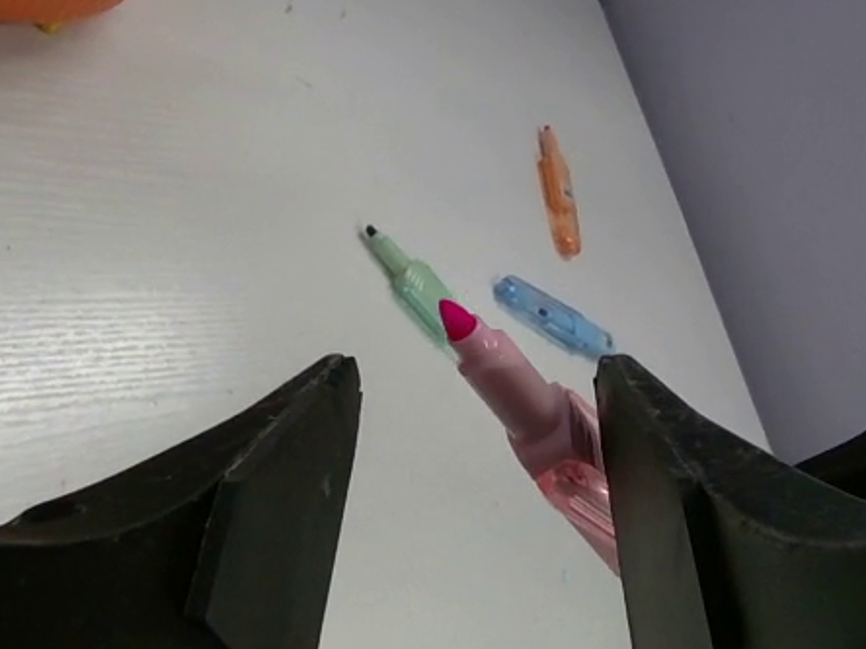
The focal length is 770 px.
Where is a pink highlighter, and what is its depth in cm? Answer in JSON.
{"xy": [552, 425], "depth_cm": 13.7}
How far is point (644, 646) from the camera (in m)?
0.102
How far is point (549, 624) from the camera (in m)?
0.420
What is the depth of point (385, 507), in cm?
36.6
